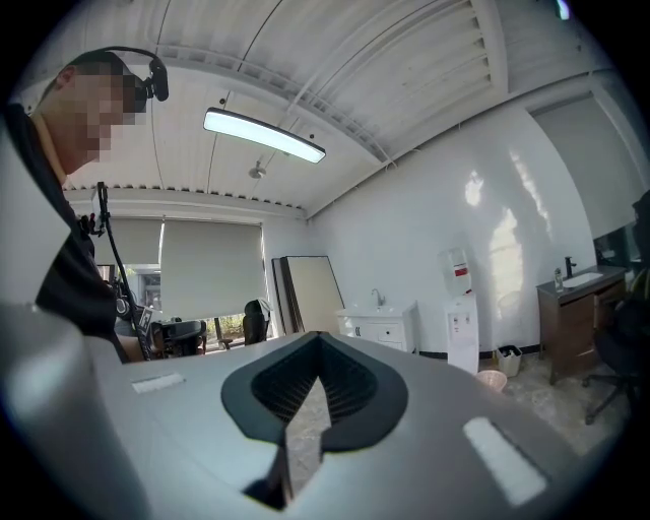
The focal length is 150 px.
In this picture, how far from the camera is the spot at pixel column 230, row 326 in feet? 7.3
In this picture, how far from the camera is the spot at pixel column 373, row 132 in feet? 5.1
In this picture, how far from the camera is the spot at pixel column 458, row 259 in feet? 3.8
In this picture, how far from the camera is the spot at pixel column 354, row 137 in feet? 5.1
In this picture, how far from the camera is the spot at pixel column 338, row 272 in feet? 9.4
